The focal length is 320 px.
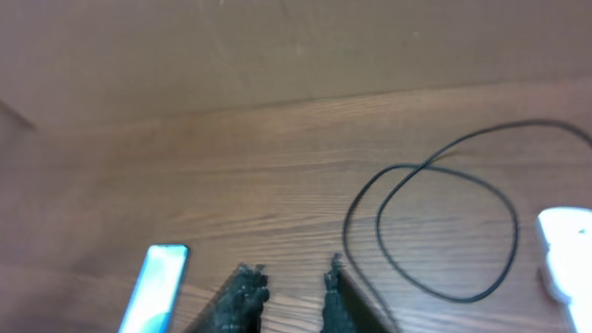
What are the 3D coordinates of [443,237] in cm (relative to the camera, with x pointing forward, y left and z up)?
(41.5, -19.3, -9.4)

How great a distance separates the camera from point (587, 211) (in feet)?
1.256

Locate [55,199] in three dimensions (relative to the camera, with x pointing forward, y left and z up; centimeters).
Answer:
(69.6, 53.1, -7.3)

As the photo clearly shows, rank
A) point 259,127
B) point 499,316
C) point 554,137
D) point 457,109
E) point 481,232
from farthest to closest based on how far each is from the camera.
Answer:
point 259,127 → point 457,109 → point 554,137 → point 481,232 → point 499,316

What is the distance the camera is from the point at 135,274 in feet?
1.704

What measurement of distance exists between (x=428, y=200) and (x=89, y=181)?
27.18 inches

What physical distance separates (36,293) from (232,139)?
0.440 metres

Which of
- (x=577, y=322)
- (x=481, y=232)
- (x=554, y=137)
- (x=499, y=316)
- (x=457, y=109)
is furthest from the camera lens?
(x=457, y=109)

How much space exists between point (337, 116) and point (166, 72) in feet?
1.180

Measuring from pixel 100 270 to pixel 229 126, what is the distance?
35.3cm

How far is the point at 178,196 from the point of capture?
592 mm

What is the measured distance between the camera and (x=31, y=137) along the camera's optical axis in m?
0.888

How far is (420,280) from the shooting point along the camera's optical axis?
0.393 m

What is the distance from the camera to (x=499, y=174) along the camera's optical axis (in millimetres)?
441

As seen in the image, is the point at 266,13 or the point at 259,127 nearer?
the point at 266,13

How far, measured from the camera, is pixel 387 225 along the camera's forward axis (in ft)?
1.466

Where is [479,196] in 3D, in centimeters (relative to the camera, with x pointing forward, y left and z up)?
(43.1, -25.1, -4.1)

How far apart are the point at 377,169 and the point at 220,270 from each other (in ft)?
0.949

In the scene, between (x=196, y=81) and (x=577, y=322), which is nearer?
(x=577, y=322)

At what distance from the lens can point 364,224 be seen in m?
0.456

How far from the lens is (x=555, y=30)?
455 mm

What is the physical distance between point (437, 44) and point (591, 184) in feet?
0.933
